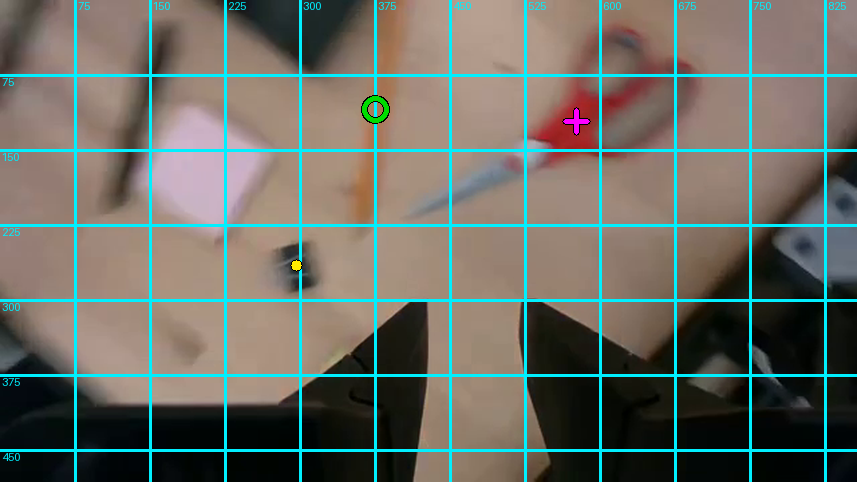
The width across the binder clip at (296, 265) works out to 0.026 metres.
